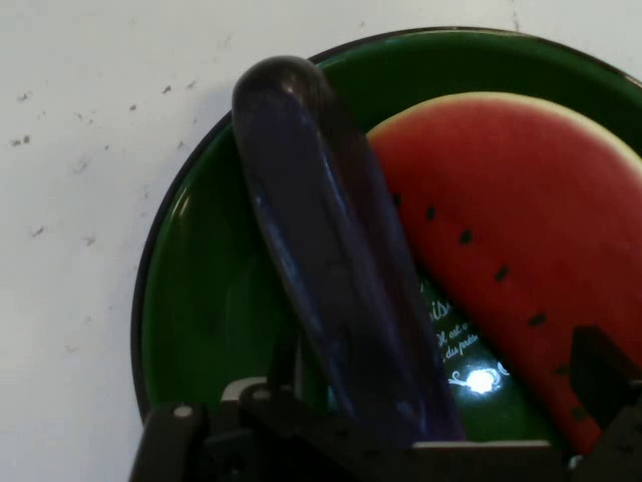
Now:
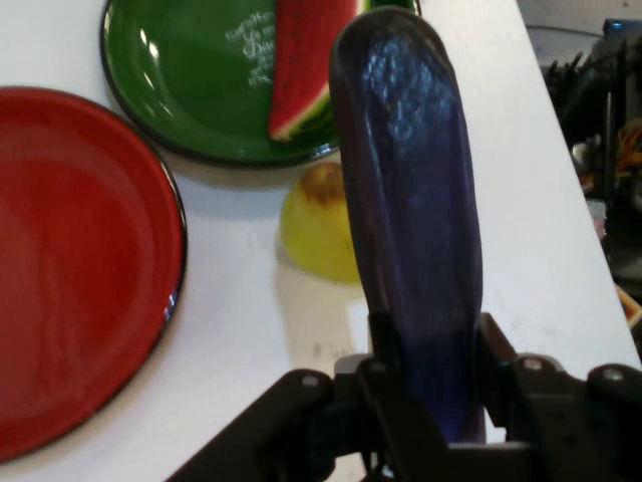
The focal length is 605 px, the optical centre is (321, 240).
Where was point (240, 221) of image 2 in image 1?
out of view
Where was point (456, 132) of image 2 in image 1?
moved
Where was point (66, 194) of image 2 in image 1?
out of view
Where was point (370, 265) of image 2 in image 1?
moved
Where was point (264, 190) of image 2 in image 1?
out of view
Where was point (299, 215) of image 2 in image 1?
out of view
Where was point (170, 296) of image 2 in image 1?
out of view
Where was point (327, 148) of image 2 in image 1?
out of view
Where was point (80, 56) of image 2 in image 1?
[103, 402]
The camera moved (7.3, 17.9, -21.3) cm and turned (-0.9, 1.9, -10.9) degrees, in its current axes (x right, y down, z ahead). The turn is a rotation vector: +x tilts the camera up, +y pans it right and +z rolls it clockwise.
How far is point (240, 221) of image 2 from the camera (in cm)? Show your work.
In image 1: out of view, so can't triangulate
Estimated depth ≈ 40.8 cm
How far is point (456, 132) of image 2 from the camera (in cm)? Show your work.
In image 1: it moved, so can't triangulate
Estimated depth ≈ 16.0 cm
